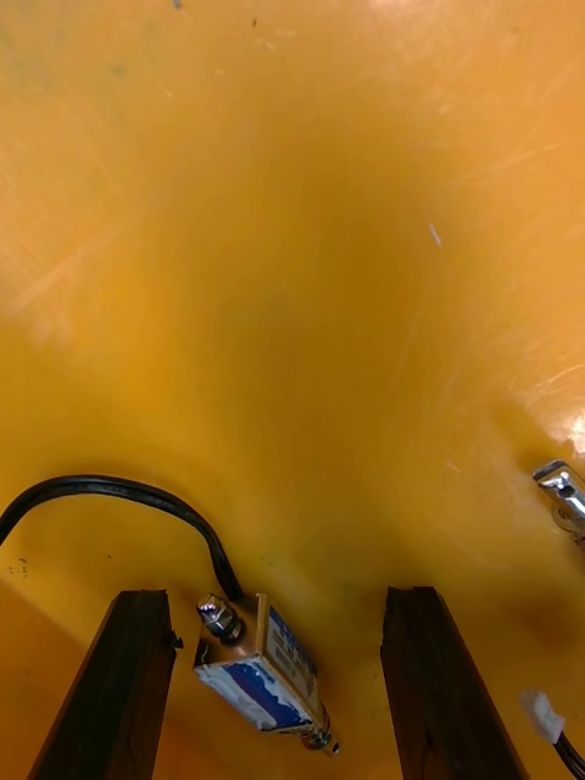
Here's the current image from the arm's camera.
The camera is 0.070 m above the table.
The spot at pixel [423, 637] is 0.015 m above the table.
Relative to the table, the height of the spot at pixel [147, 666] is 0.022 m.
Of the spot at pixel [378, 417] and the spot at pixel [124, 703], the spot at pixel [378, 417] is lower.
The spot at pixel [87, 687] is 0.027 m above the table.
